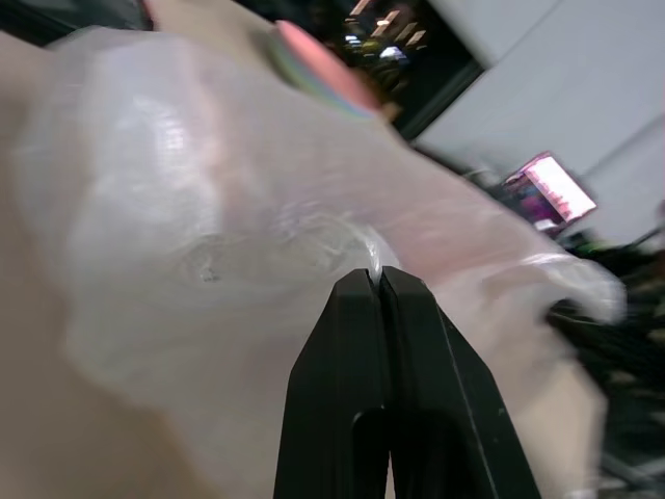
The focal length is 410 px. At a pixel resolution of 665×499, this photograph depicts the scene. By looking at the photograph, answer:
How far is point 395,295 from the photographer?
7.7 cm

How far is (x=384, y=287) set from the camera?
3.27 inches

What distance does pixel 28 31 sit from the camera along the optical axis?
0.856ft

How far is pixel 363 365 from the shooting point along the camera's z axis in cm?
6.1

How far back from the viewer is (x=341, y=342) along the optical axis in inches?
2.61

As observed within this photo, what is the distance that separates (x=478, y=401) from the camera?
59 mm

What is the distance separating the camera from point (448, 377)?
6.1 cm

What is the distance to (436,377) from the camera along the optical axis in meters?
0.060

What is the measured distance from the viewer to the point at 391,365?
6.4 cm
